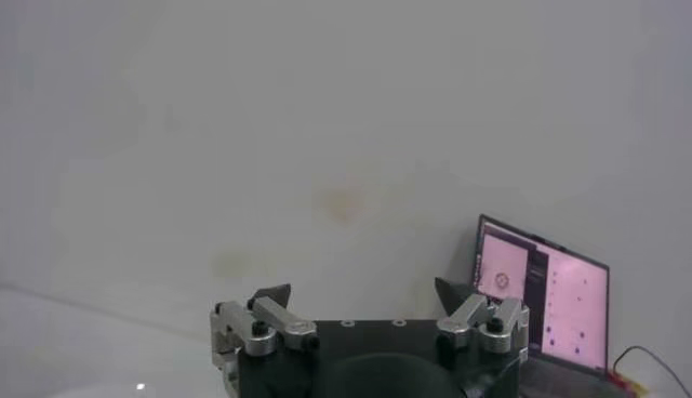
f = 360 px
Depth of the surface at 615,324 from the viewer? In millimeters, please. 845 mm, roughly.
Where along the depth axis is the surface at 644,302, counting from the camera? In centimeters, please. The surface at 644,302 sits about 86.1 cm away.
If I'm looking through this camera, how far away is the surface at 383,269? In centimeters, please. About 71.9 cm from the camera.
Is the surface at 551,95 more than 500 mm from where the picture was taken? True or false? true
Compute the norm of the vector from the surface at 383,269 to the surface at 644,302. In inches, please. ~26.7 in
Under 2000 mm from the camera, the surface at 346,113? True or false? true
